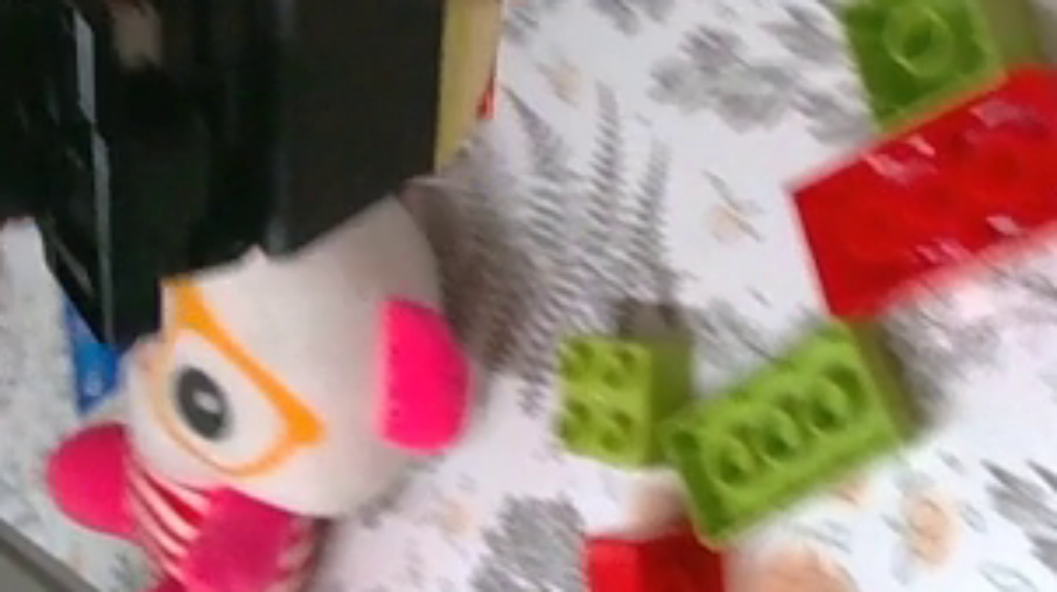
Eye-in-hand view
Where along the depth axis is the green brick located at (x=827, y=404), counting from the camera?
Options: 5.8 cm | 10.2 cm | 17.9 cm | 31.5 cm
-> 31.5 cm
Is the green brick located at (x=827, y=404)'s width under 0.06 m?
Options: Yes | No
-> Yes
